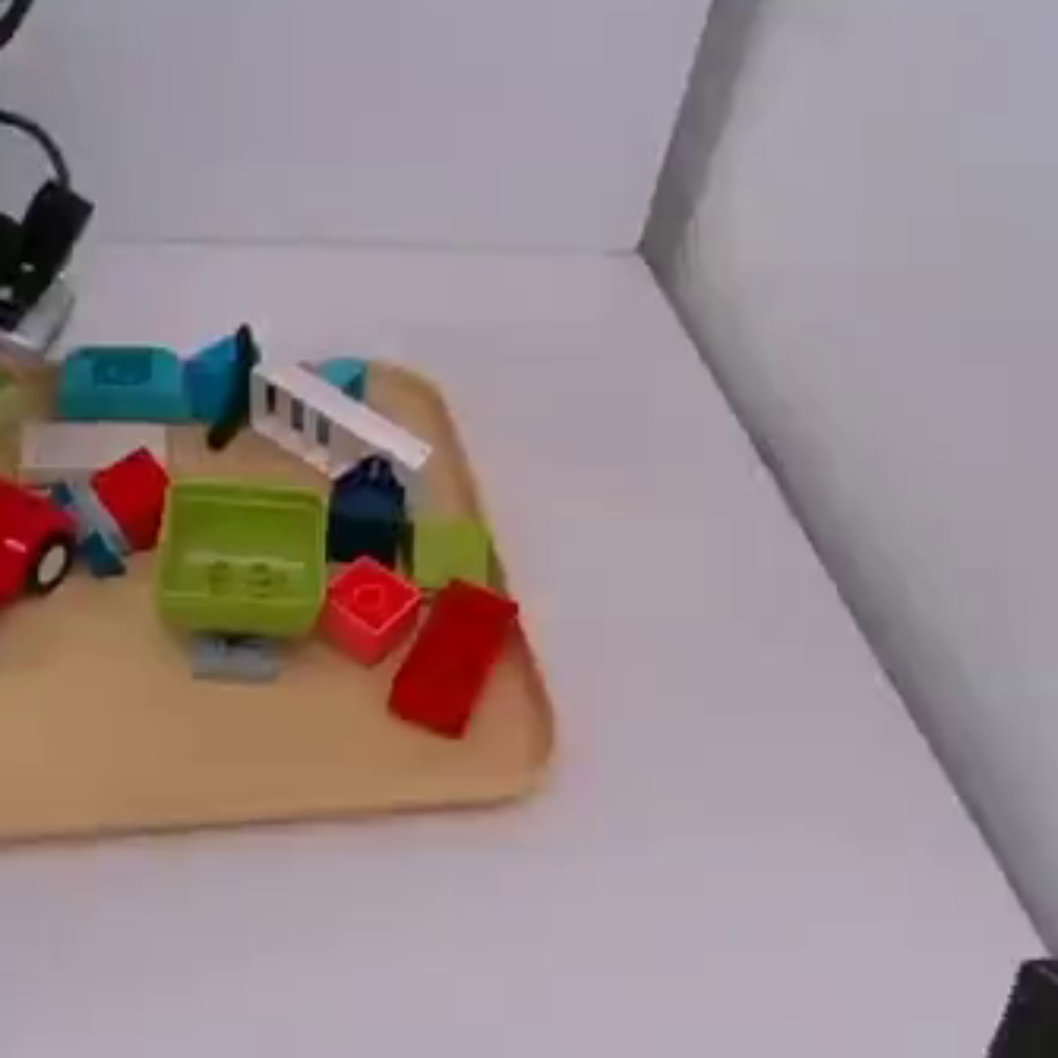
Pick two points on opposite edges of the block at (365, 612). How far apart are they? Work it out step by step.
Real size ≈ 3.8 cm
Edge pixels: (341, 650), (392, 574)
Apparent size = √((392 - 341)² + (650 - 574)²) = 92 px
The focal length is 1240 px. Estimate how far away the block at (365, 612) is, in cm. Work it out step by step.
Depth = focal length · real size / apparent size = 1240 · 3.8 / 92 = 51.2 cm
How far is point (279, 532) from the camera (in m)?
0.502
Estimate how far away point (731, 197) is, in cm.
72.4
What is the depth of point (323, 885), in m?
0.437
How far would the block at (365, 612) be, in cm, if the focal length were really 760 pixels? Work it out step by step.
Depth = focal length · real size / apparent size = 760 · 3.8 / 92 = 31.4 cm
